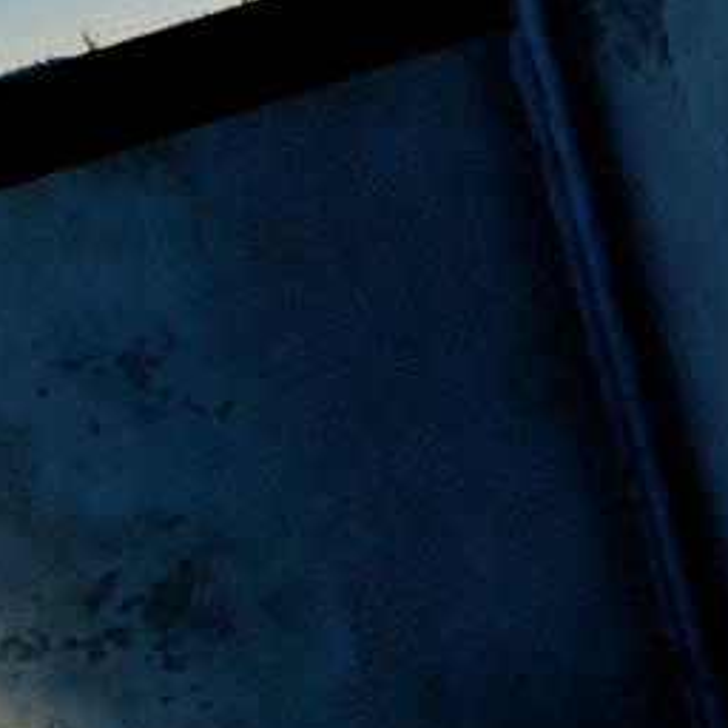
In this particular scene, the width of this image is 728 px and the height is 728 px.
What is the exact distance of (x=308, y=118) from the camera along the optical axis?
2555mm

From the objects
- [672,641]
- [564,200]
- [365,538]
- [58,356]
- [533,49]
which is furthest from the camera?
[365,538]

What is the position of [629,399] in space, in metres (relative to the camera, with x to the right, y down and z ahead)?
(0.62, 0.08, 2.07)

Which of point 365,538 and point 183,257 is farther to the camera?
point 365,538

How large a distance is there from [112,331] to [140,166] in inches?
19.2

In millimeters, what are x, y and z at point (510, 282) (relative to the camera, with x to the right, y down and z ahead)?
(456, -253, 2747)

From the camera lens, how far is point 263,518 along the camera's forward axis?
2936 mm

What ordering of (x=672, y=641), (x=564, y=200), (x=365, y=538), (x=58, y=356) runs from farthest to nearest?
(x=365, y=538), (x=58, y=356), (x=672, y=641), (x=564, y=200)

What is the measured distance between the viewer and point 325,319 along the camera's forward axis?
274cm

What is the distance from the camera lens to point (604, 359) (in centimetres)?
224

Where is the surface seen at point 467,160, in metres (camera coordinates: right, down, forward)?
(0.31, -0.60, 2.62)

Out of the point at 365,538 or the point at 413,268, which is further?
the point at 365,538

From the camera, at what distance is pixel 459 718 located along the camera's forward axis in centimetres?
323

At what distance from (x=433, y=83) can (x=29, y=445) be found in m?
1.59

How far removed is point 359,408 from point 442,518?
0.48 meters

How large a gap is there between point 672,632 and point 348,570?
104 cm

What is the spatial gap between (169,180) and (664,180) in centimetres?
144

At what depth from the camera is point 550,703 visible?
3242 millimetres

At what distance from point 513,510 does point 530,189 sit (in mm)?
1056

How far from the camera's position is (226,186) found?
8.53 ft

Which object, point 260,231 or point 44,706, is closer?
point 260,231

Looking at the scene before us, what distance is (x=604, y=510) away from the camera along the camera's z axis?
302 cm

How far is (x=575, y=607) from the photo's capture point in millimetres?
3127
